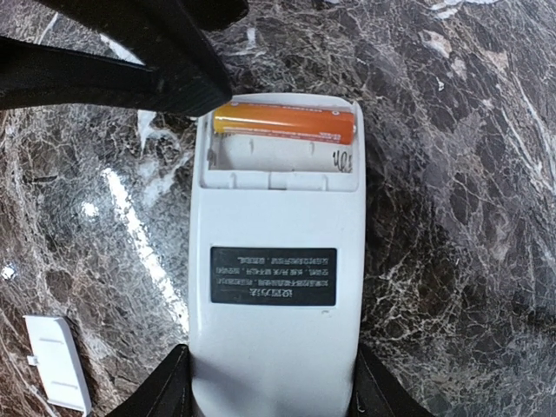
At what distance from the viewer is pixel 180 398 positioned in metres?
0.080

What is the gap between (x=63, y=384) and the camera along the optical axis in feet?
0.336

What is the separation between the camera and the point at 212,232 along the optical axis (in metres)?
0.087

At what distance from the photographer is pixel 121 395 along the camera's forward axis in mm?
103

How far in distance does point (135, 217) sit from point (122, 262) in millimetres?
19

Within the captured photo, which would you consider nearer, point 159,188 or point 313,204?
point 313,204

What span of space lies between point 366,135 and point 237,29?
69 millimetres

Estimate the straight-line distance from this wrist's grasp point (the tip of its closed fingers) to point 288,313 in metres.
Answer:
0.025

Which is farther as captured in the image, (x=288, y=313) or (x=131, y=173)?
(x=131, y=173)

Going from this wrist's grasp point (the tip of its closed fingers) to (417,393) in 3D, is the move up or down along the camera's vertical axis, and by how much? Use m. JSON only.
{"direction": "down", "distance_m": 0.024}

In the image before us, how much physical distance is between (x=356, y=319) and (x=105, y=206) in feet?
0.335

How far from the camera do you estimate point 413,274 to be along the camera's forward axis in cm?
10.0

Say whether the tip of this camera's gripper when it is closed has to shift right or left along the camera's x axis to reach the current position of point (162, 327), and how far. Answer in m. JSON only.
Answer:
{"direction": "left", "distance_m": 0.042}

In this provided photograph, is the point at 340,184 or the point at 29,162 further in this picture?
the point at 29,162

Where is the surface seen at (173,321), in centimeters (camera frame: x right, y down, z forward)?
(-3.7, 4.2, 10.4)

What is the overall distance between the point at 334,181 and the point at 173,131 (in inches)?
2.52

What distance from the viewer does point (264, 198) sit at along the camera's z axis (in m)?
0.087

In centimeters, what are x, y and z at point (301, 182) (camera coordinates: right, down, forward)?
(0.9, -0.8, 8.8)

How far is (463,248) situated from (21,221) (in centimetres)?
19.9

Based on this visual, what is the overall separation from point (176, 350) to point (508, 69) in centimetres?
18.6

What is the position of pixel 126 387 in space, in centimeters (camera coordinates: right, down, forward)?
(-6.2, 7.7, 10.3)

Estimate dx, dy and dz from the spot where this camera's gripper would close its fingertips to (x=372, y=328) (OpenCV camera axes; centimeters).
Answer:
(3.7, -0.8, 0.6)

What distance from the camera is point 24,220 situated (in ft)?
0.364

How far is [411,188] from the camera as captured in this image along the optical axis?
102 mm

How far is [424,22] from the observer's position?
105mm
